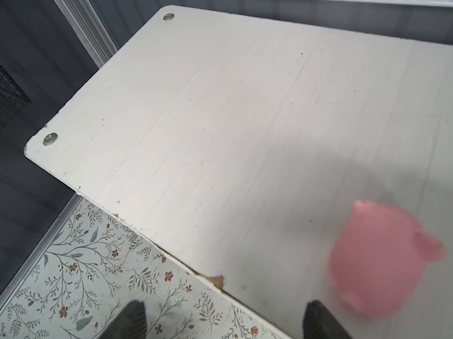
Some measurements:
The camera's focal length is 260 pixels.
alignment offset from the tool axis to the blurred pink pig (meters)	0.060 to the right, then 0.013 up
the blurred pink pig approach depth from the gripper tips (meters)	0.012
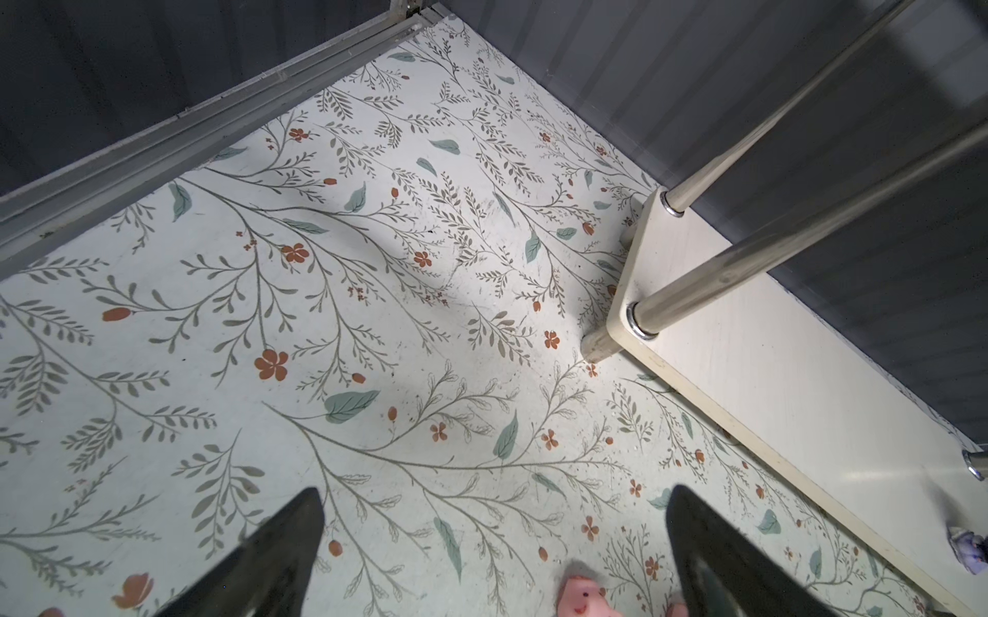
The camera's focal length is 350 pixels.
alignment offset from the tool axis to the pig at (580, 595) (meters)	0.054 to the right, then 0.152 down
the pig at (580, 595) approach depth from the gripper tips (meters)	0.053
